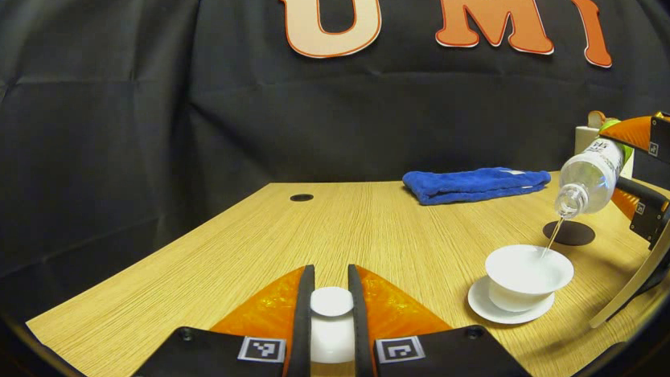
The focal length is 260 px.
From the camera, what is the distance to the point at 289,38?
0.59m

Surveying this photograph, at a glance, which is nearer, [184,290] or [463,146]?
[184,290]

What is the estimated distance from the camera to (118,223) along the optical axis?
0.43m

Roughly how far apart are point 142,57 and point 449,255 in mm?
801

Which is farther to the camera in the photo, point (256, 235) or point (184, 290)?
point (256, 235)

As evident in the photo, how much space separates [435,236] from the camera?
1.220ft

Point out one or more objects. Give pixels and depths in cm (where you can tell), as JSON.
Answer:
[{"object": "folded blue towel", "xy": [473, 184], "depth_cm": 50.2}, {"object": "wooden table", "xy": [262, 243], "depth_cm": 38.1}, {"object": "small white box", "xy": [589, 136]}]

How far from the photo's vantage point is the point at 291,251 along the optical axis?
0.36 meters

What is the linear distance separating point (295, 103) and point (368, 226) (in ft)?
1.43

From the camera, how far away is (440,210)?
0.48 meters

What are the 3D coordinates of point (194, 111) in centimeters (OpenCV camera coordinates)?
(-44.6, -26.6, 69.0)

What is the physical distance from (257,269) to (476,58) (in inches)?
27.42

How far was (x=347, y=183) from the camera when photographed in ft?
2.36

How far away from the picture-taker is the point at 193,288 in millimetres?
246

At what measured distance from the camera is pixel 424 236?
376 millimetres

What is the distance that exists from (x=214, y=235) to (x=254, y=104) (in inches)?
18.22

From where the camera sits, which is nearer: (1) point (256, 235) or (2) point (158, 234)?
(1) point (256, 235)

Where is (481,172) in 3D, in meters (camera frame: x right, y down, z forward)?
(0.368, -0.036, 0.573)
